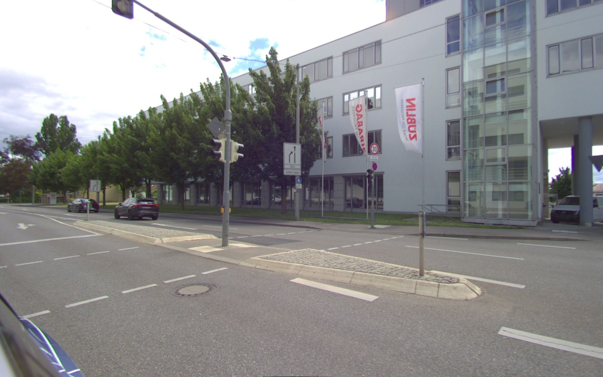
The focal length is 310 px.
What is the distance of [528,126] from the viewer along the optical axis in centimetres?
1605

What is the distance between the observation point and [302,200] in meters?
31.4

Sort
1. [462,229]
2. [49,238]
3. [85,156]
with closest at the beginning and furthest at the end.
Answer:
[49,238] < [462,229] < [85,156]

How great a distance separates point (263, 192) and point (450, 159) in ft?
63.3

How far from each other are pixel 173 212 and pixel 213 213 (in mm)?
6249

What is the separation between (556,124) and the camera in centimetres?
2085

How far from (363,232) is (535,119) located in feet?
35.1

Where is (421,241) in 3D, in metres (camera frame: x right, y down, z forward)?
(4.07, 1.72, 10.19)

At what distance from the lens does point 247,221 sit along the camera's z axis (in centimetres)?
1985

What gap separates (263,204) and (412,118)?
20283mm

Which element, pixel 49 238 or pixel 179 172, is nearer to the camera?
pixel 49 238

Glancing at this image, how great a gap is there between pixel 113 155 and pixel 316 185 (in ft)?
73.9

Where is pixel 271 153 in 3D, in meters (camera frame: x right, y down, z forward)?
(-1.77, -2.29, 21.76)

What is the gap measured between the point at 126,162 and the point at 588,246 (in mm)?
40337

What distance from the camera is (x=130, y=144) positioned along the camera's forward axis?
37079 millimetres

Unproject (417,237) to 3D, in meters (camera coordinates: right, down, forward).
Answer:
(4.46, 1.80, 11.59)

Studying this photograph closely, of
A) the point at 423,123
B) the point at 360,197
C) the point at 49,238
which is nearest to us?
the point at 49,238

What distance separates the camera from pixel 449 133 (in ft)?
77.2

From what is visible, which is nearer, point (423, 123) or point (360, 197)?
point (423, 123)

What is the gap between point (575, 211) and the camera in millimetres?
18986

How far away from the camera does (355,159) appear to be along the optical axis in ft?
89.3

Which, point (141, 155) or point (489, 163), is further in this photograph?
point (141, 155)

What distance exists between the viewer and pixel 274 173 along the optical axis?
70.2ft
